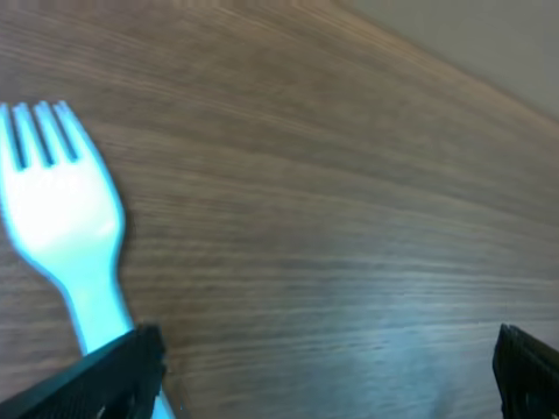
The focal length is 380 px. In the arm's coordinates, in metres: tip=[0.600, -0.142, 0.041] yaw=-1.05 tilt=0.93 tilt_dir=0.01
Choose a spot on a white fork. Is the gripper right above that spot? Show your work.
White fork: at (58, 199)
Going straight down, the gripper lands at: (247, 339)
Error right in the image ~ -0.064 m
Error up in the image ~ 0.040 m
Image right, in the arm's axes = (cos(yaw), sin(yaw)) = (cos(-1.05), sin(-1.05)) = (0.498, -0.867)
Image up, in the arm's axes = (-sin(yaw), cos(yaw)) = (0.867, 0.498)
Move = error right * image right + error up * image up = -0.064 * (0.498, -0.867) + 0.040 * (0.867, 0.498) = (0.003, 0.075) m
New position = tip + move = (0.600, -0.142) + (0.003, 0.075) = (0.603, -0.067) m
Distance to move = sqrt(0.003**2 + 0.075**2) = 0.075 m
Lined up (within 0.02 m)? 0.075 >= 0.02, so no
